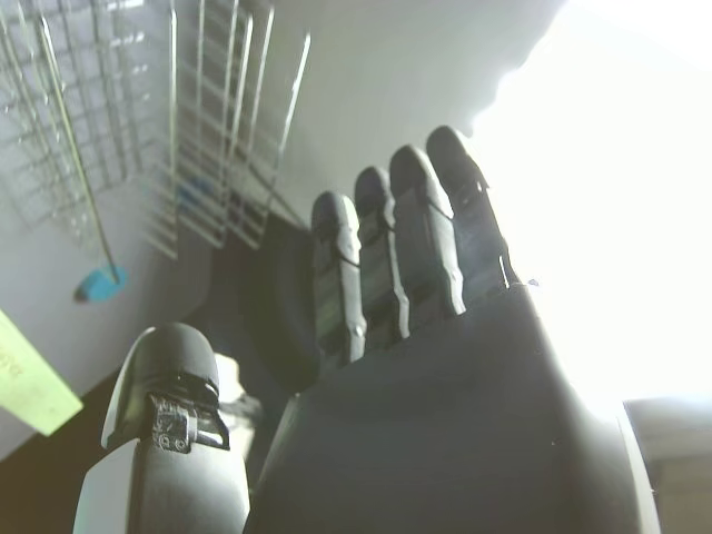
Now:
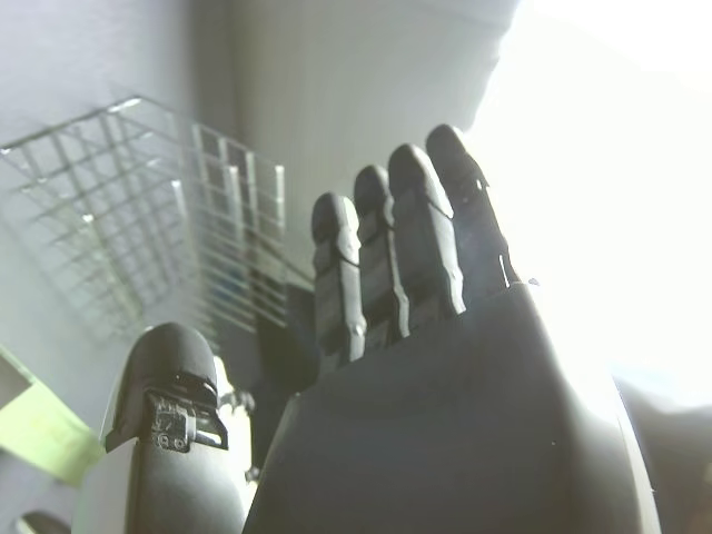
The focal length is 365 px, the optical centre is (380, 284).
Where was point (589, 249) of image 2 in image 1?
[588, 234]
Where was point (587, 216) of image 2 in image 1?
[600, 199]
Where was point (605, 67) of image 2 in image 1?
[677, 39]
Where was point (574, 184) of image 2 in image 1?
[600, 161]
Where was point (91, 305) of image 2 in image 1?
[23, 172]
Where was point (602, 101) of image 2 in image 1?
[660, 78]
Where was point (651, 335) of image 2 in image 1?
[614, 330]
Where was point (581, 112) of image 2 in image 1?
[635, 84]
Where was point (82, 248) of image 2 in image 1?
[22, 94]
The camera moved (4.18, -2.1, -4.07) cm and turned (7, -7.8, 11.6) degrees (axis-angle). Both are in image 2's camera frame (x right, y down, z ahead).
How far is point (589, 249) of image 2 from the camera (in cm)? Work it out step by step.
In image 1: (588, 234)
Lens distortion: small
With the camera's turn undone = (588, 234) rotated by (-7, 7.8, -11.6) degrees = (644, 227)
Shift in x = 644 − 589 = 55 px
Pixels from centre = 644 − 380 = 264 px
Depth = (focal length × move right − pixels from centre × move ahead) / shift = (365 × 4.18 − 264 × (-4.07)) / 55 = (1525.7 − (-1074.48)) / 55 = 2600.18 / 55 = 47.3 cm
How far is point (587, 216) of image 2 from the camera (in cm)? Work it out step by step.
In image 1: (600, 199)
Lens distortion: small
With the camera's turn undone = (600, 199) rotated by (-7, 7.8, -11.6) degrees = (646, 189)
Shift in x = 646 − 587 = 59 px
Pixels from centre = 646 − 380 = 266 px
Depth = (focal length × move right − pixels from centre × move ahead) / shift = (365 × 4.18 − 266 × (-4.07)) / 59 = (1525.7 − (-1082.62)) / 59 = 2608.32 / 59 = 44.2 cm
